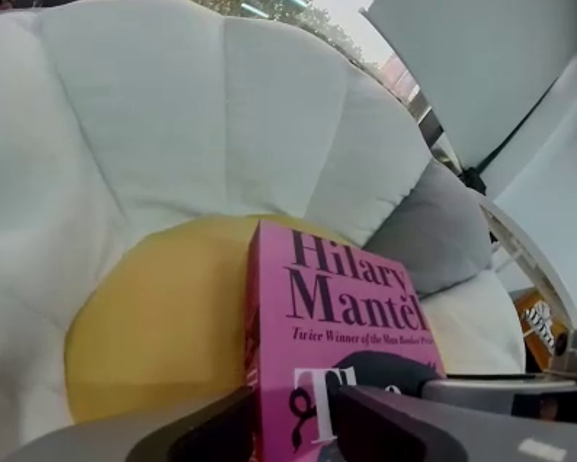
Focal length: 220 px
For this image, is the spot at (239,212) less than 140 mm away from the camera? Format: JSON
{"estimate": false}

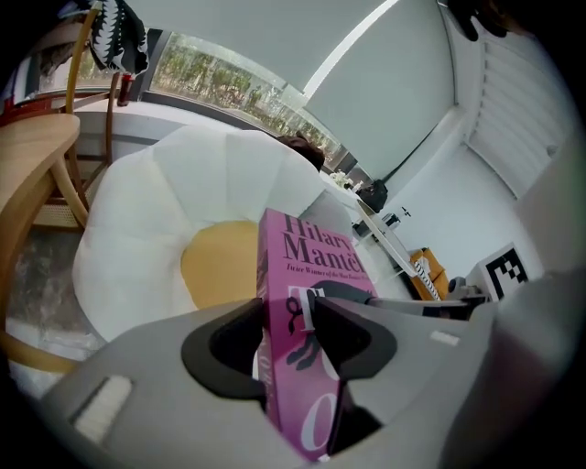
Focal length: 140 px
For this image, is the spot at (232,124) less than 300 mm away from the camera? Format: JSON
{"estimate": false}

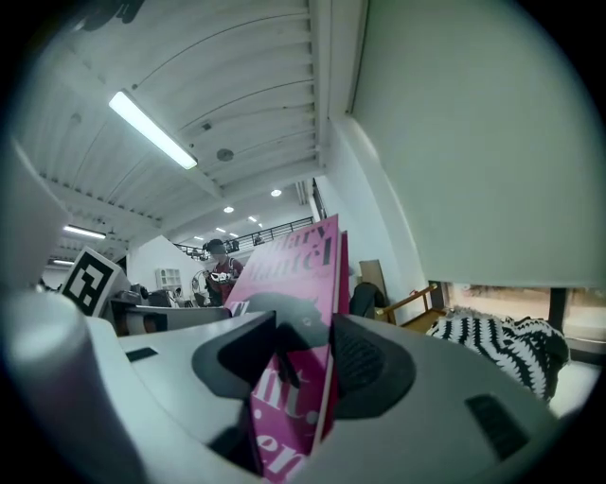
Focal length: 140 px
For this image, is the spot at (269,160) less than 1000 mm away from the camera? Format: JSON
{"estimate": false}

